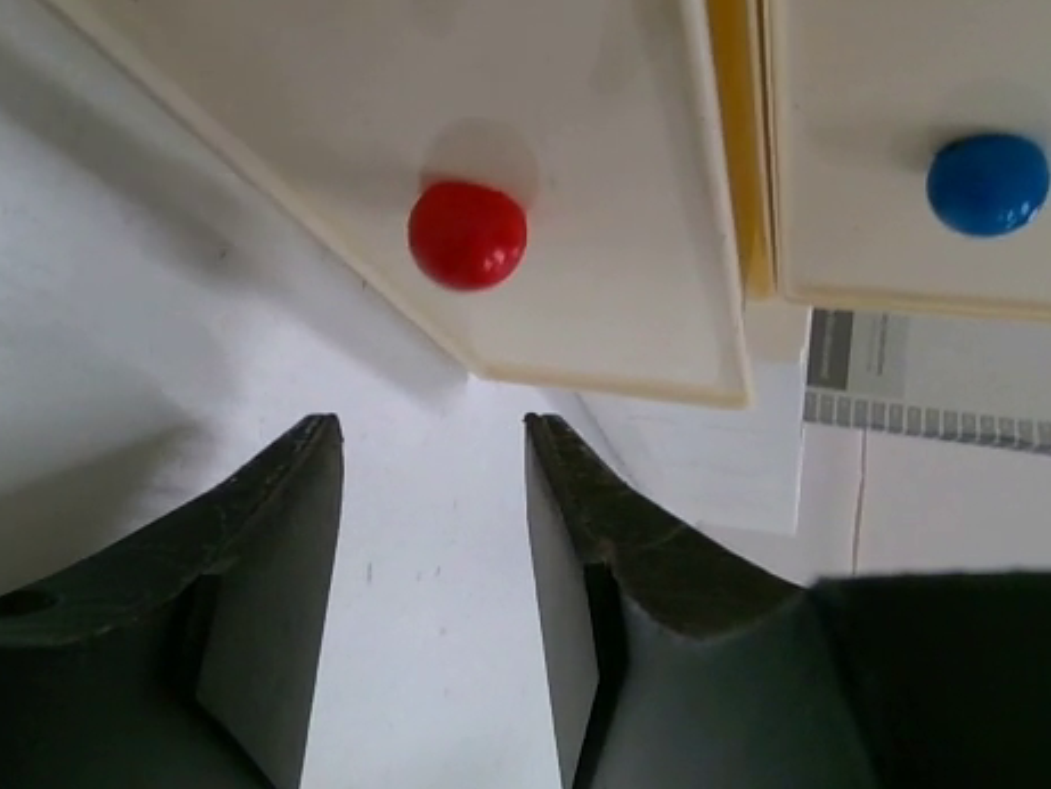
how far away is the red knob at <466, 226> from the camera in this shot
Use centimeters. about 14.1 cm
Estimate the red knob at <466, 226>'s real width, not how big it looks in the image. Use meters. about 0.019 m
